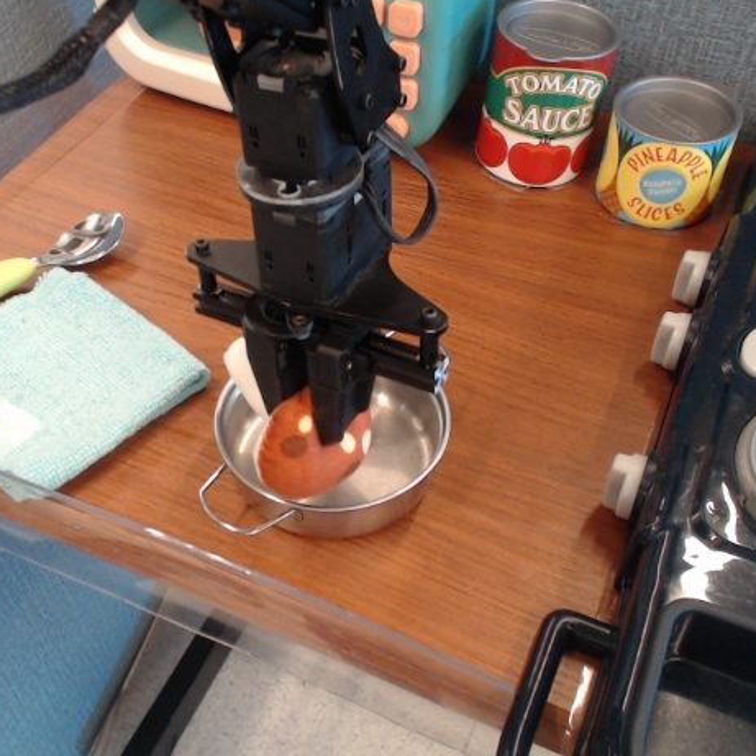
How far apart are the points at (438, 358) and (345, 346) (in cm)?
3.2
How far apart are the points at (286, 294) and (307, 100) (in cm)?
7.4
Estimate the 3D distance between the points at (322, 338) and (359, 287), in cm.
2.3
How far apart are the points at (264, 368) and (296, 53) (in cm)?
11.5
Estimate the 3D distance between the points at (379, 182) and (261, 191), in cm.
5.1
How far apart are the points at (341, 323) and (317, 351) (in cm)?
1.3
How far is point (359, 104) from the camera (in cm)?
29.1
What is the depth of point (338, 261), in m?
0.327
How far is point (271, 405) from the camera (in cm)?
37.4
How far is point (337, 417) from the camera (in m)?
0.357
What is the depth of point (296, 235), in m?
0.316
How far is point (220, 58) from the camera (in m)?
0.293
